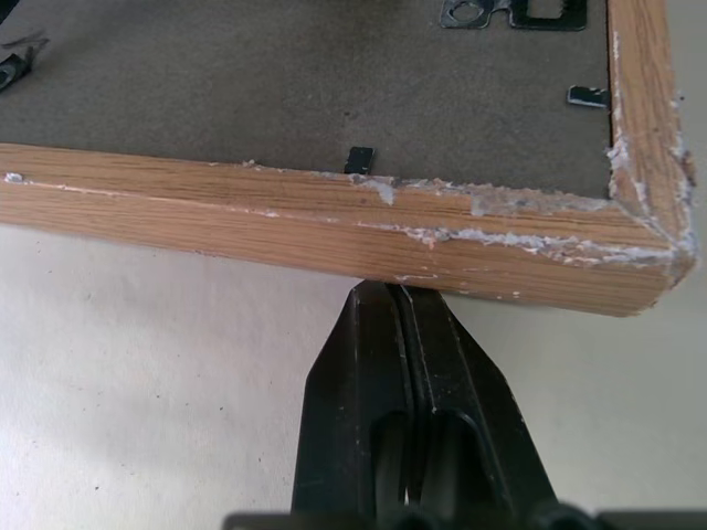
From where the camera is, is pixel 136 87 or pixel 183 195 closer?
pixel 183 195

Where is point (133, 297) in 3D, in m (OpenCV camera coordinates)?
(-0.061, 0.008, 0.120)

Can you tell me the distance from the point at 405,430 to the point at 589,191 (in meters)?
0.051

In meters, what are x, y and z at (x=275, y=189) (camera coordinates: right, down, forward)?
(-0.014, -0.014, 0.076)

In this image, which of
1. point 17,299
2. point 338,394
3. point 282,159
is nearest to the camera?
point 338,394

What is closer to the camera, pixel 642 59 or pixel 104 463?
pixel 642 59

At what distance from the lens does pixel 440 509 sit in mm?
62

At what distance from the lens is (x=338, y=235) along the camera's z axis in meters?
0.074

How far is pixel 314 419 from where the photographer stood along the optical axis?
0.194ft

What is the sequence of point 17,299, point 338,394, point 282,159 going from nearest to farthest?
1. point 338,394
2. point 282,159
3. point 17,299

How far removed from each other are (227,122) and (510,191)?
6.5 centimetres

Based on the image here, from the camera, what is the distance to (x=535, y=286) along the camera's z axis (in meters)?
0.073

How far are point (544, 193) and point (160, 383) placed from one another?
9.9 centimetres

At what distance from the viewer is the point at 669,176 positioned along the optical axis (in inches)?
2.64

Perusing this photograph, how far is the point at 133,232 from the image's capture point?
0.315 feet

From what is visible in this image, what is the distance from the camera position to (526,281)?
0.072 metres

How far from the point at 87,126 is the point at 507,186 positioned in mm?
103

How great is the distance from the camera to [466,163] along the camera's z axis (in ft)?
0.268

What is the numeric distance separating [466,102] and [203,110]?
0.197 ft

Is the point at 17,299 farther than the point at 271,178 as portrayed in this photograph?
Yes

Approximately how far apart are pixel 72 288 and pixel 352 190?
0.098 meters

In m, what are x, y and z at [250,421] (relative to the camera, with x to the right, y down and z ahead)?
(-0.025, 0.037, 0.103)

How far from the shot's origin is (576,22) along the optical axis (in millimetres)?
89
